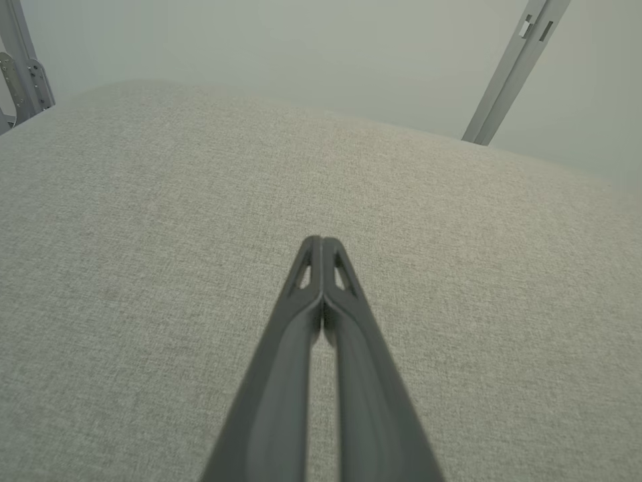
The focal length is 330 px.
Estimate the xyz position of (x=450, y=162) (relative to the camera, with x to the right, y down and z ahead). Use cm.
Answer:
(13.8, -8.5, 35.0)

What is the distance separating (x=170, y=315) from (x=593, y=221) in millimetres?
373

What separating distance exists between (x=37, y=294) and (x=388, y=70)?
65.0 centimetres

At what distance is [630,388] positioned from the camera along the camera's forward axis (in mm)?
191

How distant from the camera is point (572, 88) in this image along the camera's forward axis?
625 millimetres

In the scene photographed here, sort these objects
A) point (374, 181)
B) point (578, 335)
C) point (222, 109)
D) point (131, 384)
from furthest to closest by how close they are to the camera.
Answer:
point (222, 109) > point (374, 181) > point (578, 335) > point (131, 384)

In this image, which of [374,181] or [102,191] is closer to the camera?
[102,191]

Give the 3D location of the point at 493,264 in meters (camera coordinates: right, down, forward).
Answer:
(0.127, 0.017, 0.243)

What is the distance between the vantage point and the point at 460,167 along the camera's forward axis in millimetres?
344

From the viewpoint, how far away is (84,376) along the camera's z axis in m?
0.149

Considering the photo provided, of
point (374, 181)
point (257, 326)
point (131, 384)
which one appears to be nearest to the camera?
point (131, 384)

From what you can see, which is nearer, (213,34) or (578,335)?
(578,335)

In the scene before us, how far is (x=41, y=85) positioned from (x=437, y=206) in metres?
0.841

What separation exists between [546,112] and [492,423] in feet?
2.333

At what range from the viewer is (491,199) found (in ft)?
0.998

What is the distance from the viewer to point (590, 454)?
165mm

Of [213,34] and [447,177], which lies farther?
[213,34]

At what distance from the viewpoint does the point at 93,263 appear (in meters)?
0.187

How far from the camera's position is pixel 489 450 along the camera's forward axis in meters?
0.160

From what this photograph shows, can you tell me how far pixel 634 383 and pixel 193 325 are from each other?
26.1cm

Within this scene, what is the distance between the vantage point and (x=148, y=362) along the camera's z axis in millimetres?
158

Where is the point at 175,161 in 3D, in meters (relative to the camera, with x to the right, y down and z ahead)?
(-0.121, -0.067, 0.266)

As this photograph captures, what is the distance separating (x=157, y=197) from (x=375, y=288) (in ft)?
0.549
